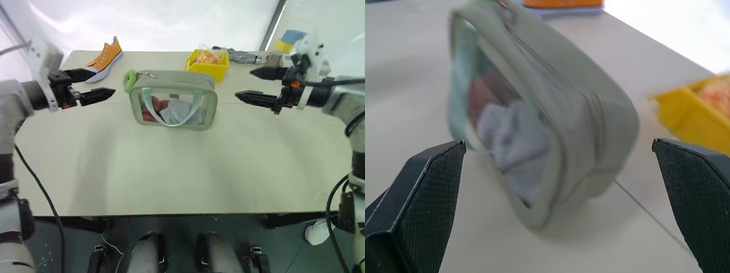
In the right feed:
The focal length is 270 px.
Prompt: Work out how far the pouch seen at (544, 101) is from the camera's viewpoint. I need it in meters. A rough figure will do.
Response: 0.20

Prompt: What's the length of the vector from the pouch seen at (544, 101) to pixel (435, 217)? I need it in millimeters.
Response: 140

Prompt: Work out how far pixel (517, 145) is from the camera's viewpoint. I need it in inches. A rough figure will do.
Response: 11

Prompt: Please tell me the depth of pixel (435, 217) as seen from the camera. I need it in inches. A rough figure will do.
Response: 3

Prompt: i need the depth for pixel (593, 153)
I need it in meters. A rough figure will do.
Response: 0.23

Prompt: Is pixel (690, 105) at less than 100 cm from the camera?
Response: yes

